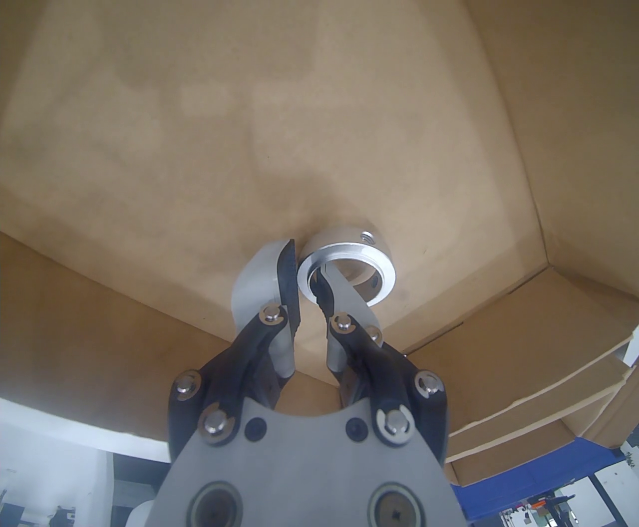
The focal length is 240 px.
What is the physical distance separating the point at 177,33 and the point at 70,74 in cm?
4.1

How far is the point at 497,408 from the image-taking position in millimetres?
144

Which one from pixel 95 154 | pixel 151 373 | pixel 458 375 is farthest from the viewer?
pixel 458 375

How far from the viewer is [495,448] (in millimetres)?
399

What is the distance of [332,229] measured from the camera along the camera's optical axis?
12.2 cm

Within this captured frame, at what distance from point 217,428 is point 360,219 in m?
0.10

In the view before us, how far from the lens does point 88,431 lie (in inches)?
3.79

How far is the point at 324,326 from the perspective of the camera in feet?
0.56

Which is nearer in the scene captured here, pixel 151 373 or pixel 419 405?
pixel 419 405

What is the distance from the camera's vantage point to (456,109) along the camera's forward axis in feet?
0.33

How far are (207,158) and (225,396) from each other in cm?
8.8

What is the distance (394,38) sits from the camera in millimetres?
82

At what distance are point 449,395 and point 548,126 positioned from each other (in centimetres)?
17.0

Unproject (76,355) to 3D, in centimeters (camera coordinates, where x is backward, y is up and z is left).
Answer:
(-10.1, -4.1, 10.5)

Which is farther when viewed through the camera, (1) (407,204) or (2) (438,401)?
(1) (407,204)

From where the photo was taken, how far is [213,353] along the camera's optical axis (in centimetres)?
15.2

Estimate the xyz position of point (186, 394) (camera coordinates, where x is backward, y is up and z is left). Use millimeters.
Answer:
(-69, -39, 36)

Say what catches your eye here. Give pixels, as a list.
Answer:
- metal ring (344,243)
